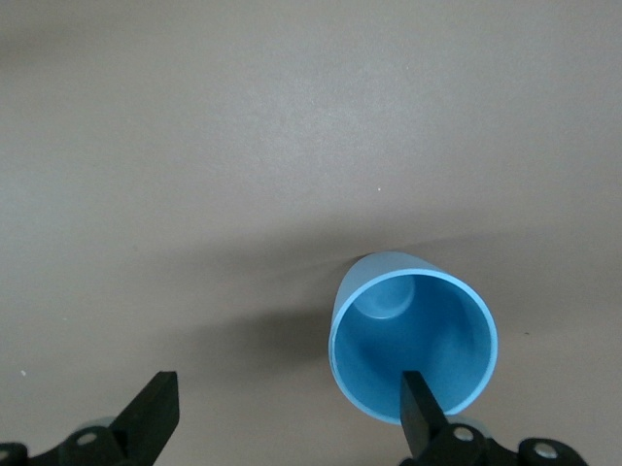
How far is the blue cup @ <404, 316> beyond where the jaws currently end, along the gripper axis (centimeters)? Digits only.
11.1

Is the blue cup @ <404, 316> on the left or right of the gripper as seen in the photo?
right

